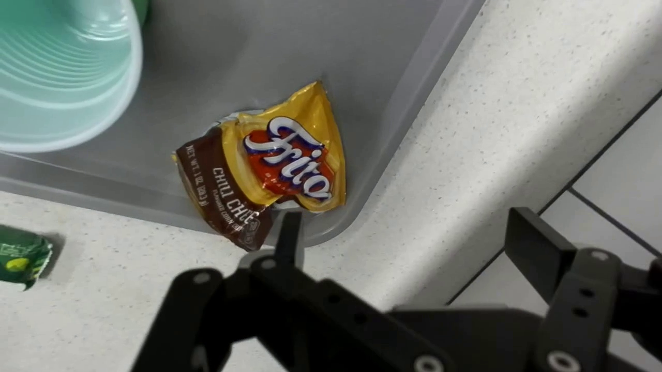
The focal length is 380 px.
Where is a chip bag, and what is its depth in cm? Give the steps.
Location: (265, 159)
Endpoints: (194, 203), (340, 140)
Size in pixels = sqrt((340 - 194)^2 + (203 - 140)^2) = 159 px
Physical size ≈ 11.7 cm
Depth = focal length * physical size / size in pixels = 380 * 11.7 / 159 = 28.0 cm
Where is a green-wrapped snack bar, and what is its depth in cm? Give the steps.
Location: (26, 247)
Endpoints: (14, 282), (27, 231)
Size in pixels = sqrt((27 - 14)^2 + (282 - 231)^2) = 53 px
Physical size ≈ 4.2 cm
Depth = focal length * physical size / size in pixels = 380 * 4.2 / 53 = 30.1 cm
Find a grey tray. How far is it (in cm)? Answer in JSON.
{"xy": [238, 50], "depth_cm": 25.6}
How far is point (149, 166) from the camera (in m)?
0.29
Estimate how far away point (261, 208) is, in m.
0.28
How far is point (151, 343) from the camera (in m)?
0.08
